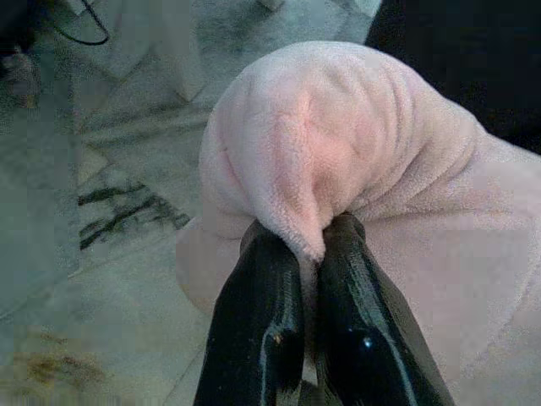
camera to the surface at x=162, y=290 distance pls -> 648 mm, roughly.
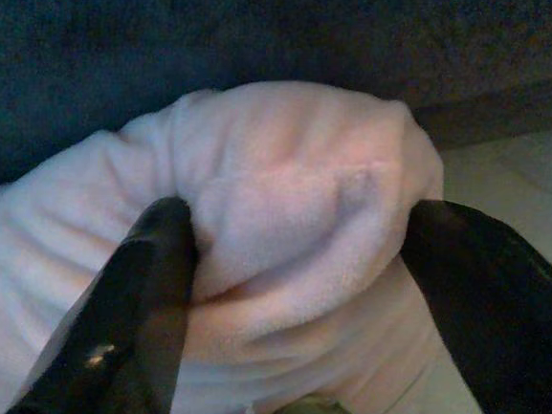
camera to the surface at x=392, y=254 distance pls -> 85 mm, roughly.
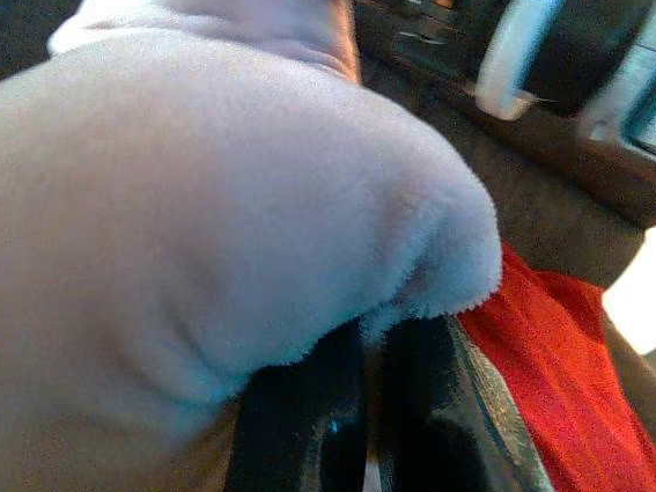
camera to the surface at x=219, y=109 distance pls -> 62 mm, roughly.
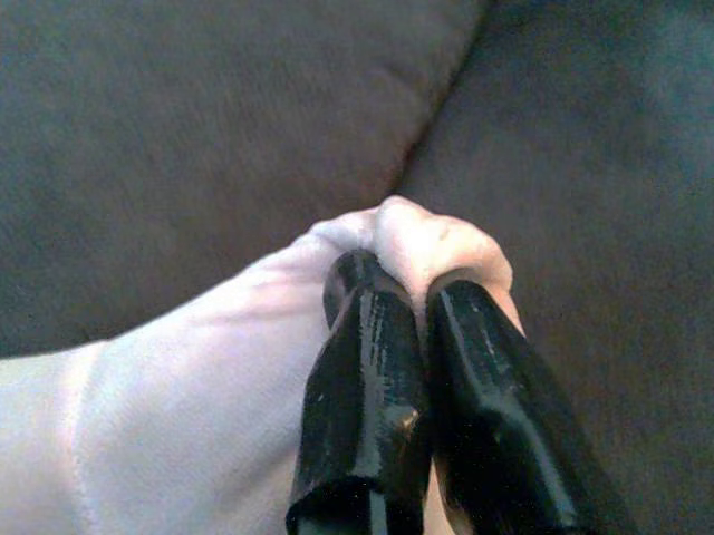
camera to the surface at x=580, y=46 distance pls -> 361 mm, roughly.
